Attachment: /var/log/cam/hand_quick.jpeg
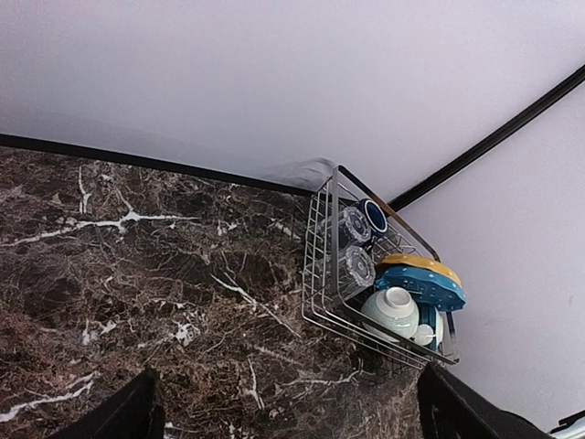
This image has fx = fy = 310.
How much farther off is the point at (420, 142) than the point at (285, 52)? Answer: 314 millimeters
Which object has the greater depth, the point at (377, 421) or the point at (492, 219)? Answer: the point at (492, 219)
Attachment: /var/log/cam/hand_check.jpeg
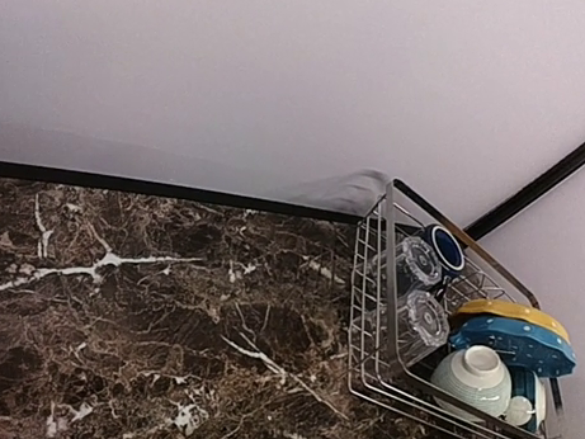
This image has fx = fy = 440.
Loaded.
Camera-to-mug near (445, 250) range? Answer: 570 millimeters
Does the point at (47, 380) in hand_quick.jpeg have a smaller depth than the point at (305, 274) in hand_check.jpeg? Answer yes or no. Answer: yes
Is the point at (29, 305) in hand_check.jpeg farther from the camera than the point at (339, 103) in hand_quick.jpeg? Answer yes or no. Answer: no
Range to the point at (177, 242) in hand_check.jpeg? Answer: 450 millimeters
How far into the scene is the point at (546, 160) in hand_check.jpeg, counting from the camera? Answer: 773 millimeters
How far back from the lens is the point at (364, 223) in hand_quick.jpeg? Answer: 539 millimeters
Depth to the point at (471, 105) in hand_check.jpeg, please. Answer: 561 millimeters
